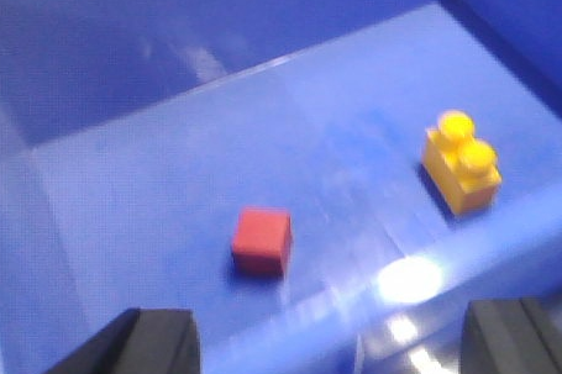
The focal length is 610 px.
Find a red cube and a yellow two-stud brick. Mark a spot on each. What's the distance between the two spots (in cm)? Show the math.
Red cube: pixel (261, 241), depth ≈ 40.7 cm
Yellow two-stud brick: pixel (461, 166), depth ≈ 43.4 cm
Offset across the image ≈ 14.8 cm
Depth offset = 43.4 − 40.7 = 2.7 cm
Total distance = √(offset across the image² + depth offset²) = √(14.8² + 2.7²) = 15.0 cm
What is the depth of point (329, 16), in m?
0.567
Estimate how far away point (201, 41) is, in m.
0.519
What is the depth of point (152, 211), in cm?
47.4
